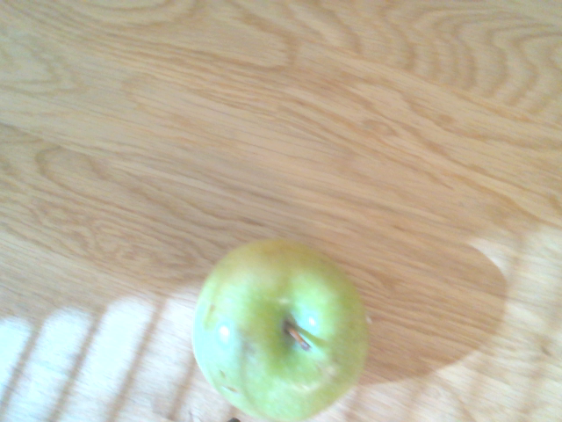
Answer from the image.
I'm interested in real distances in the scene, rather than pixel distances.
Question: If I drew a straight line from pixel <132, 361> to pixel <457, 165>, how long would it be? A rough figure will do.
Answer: 19cm

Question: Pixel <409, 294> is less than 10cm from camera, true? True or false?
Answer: false

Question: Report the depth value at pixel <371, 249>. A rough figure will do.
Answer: 27cm

